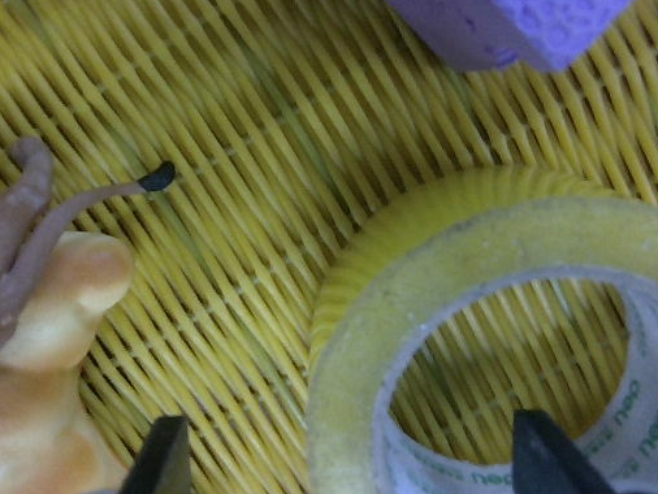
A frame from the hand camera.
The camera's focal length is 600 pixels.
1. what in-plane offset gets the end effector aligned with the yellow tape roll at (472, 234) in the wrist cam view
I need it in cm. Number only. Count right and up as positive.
2.2, 5.9
